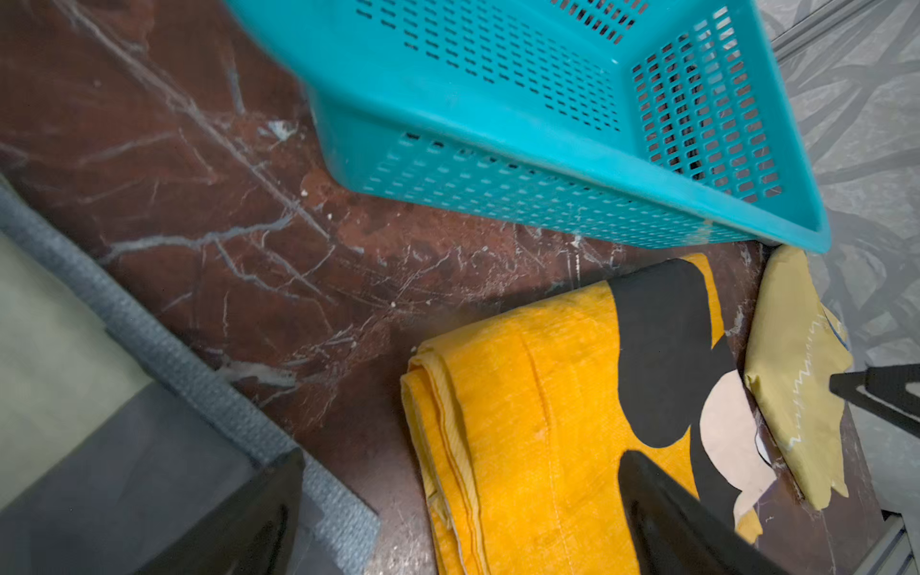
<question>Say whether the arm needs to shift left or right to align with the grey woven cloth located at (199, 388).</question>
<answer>Left</answer>
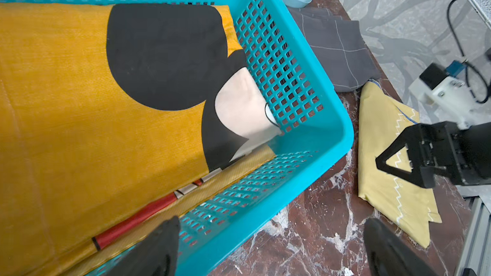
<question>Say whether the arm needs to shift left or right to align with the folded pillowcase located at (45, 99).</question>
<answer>Left</answer>
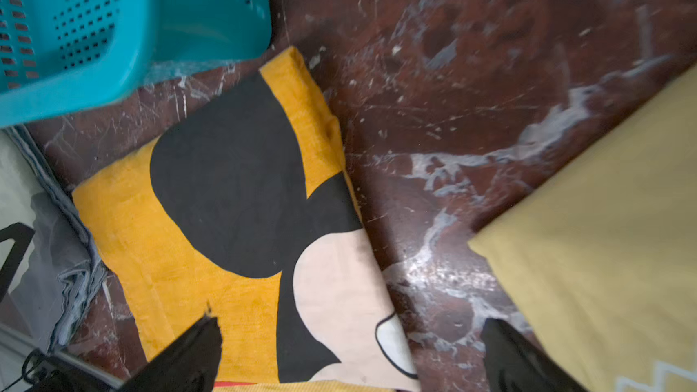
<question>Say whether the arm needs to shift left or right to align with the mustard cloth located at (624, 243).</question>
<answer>Right</answer>
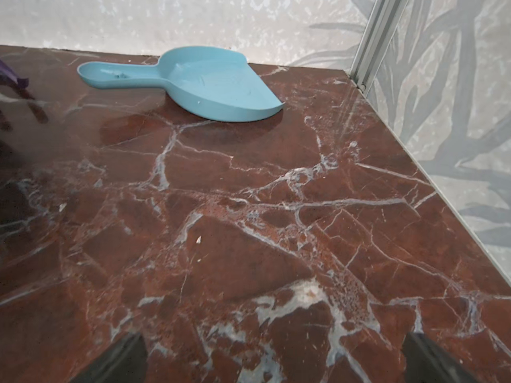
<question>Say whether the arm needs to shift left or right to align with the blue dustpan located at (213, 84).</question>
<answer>Left</answer>
